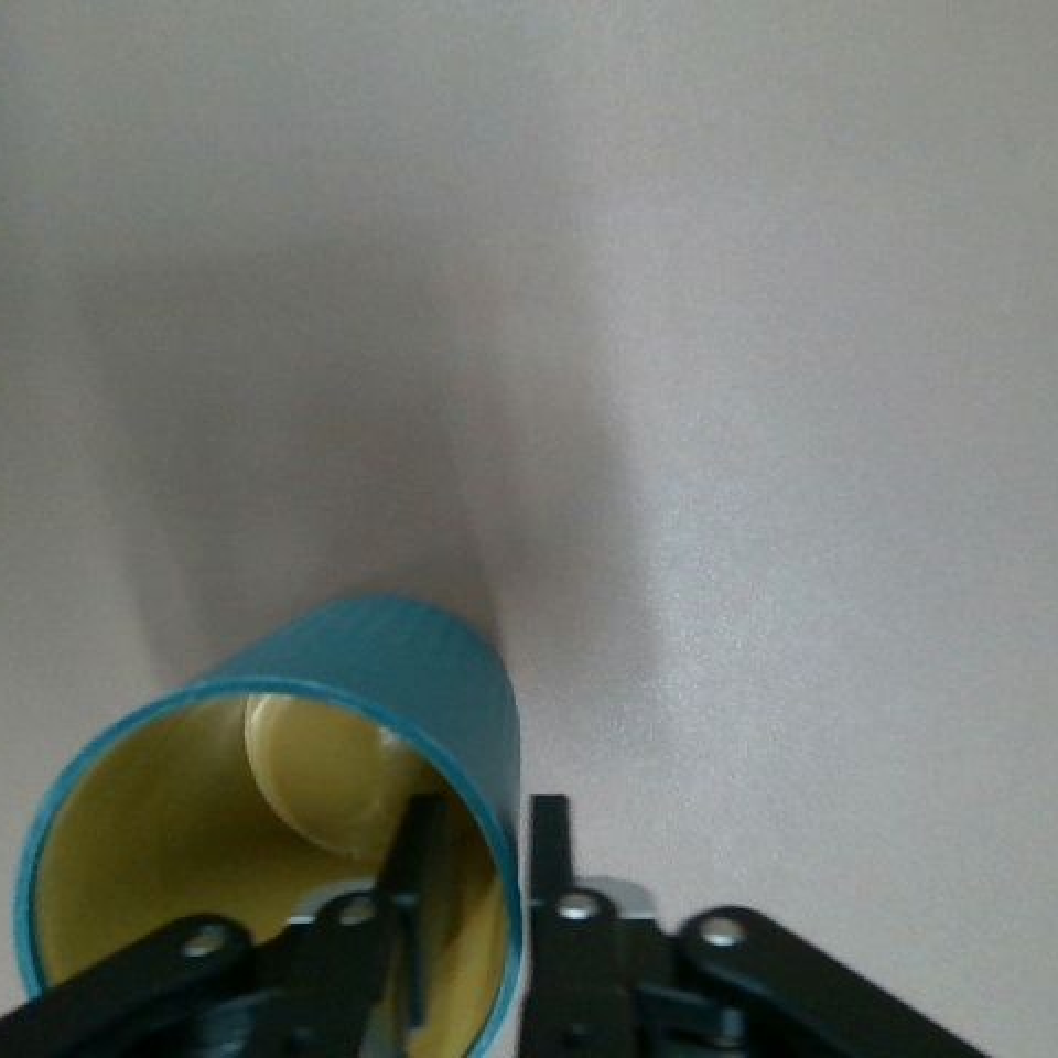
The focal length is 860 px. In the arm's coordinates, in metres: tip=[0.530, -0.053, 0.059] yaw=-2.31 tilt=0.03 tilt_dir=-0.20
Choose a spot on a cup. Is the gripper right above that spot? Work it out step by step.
Cup: at (307, 827)
Where the gripper would land: (500, 754)
Gap right in the image ≈ -0.048 m
Gap up in the image ≈ -0.017 m
Image right, in the arm's axes = (cos(yaw), sin(yaw)) = (cos(-2.31), sin(-2.31)) = (-0.674, -0.739)
Image up, in the arm's axes = (-sin(yaw), cos(yaw)) = (0.739, -0.674)
Move = gap right × image right + gap up × image up = -0.048 × (-0.674, -0.739) + (-0.017) × (0.739, -0.674) = (0.020, 0.047) m
Goal = tip + move = (0.530, -0.053) + (0.020, 0.047) = (0.550, -0.006) m
Distance to move = √(0.020² + 0.047²) = 0.051 m
Lined up (within 0.02 m)? 0.051 ≥ 0.02, so no
